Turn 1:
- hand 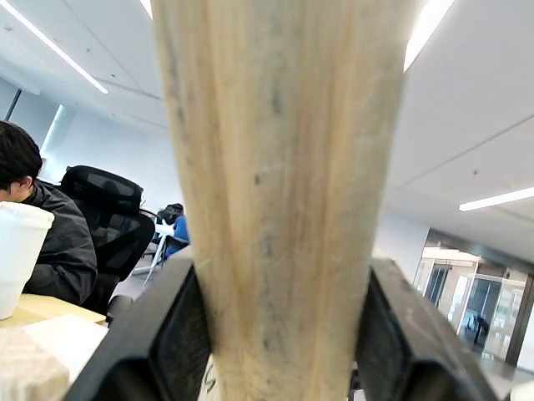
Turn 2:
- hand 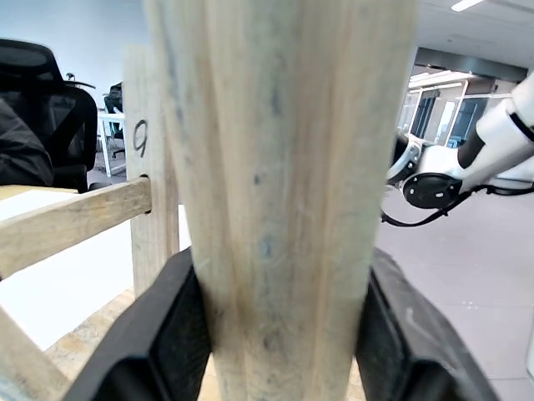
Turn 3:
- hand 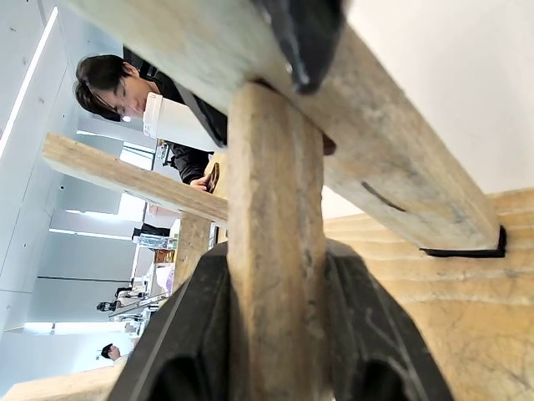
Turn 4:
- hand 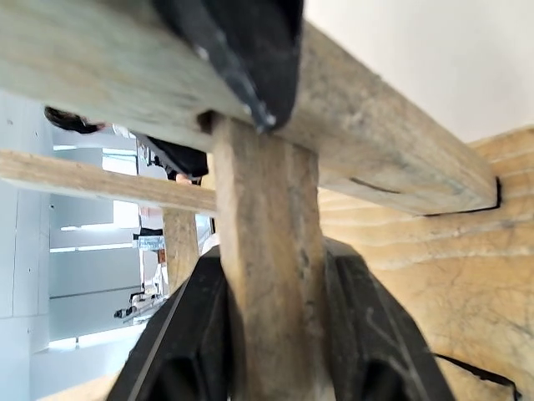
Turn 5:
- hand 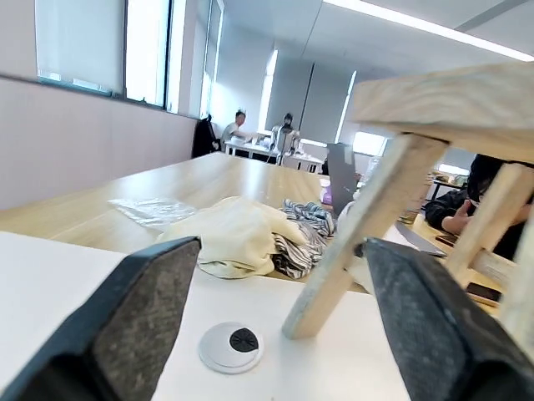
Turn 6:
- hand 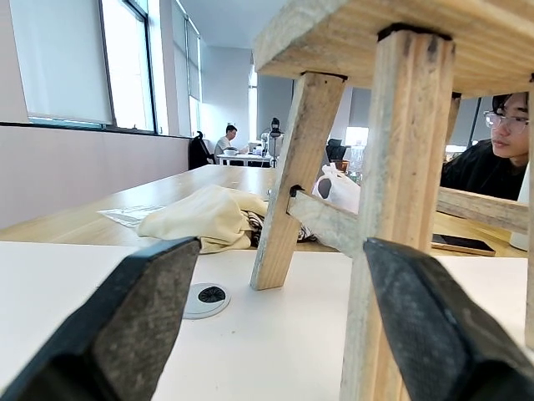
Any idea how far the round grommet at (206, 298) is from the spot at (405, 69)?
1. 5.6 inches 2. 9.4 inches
2
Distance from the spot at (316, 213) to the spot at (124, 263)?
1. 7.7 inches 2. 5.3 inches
2
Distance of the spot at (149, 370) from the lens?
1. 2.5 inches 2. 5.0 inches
1
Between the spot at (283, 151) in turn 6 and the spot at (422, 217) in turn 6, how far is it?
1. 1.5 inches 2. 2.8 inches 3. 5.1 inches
3
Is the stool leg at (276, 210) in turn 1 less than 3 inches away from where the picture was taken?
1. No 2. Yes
2
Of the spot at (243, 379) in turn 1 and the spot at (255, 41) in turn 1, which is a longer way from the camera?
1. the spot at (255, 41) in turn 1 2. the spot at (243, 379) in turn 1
2
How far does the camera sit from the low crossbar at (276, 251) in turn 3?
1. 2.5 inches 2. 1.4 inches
1
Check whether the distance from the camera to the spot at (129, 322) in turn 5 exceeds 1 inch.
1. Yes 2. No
1
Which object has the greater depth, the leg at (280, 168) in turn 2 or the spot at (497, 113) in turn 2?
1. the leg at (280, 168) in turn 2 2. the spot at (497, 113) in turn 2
2
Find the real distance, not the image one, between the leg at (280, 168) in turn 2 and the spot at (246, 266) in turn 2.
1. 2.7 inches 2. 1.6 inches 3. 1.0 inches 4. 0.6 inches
3
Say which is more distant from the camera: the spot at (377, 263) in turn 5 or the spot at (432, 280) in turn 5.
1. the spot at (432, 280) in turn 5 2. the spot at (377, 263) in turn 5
2
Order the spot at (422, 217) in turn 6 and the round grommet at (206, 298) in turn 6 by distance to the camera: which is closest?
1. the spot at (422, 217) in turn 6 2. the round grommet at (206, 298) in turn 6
1
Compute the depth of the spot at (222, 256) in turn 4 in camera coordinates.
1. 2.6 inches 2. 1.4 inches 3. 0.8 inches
1
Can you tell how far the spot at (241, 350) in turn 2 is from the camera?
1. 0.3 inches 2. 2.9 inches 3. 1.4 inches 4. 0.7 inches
2
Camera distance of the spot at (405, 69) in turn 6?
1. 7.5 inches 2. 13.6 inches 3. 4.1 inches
3
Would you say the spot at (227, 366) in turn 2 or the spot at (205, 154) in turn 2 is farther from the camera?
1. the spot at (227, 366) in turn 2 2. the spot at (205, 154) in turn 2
1
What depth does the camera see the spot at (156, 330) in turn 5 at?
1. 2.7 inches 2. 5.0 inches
1
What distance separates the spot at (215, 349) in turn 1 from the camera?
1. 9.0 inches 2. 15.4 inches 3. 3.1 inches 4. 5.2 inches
3
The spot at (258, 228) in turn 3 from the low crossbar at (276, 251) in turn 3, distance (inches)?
0.3 inches.
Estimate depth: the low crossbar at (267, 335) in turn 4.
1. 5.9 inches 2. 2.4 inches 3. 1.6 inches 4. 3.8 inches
2
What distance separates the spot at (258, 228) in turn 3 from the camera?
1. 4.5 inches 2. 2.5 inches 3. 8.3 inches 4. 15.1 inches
2
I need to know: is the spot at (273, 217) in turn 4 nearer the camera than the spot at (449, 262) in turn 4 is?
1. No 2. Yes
2
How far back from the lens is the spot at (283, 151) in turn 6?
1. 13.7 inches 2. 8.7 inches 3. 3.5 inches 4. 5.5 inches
2
